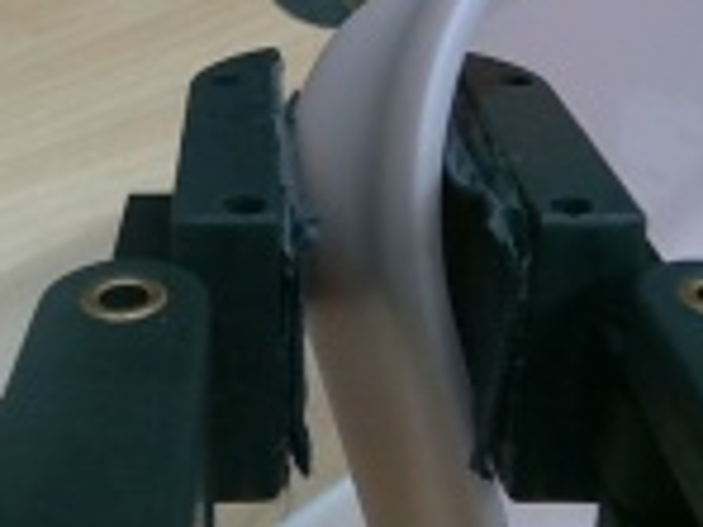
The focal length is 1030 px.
I'd like the distance from the camera to the spot at (21, 301). In centimetres, please. No need to be exact. Leave out the unit. Answer: 32
From the camera, how far is the spot at (520, 348)? In centimetres, please. No need to be exact. Leave out the unit. Answer: 9
Check: the spot at (244, 187) nearer than 16 centimetres to camera? Answer: Yes.
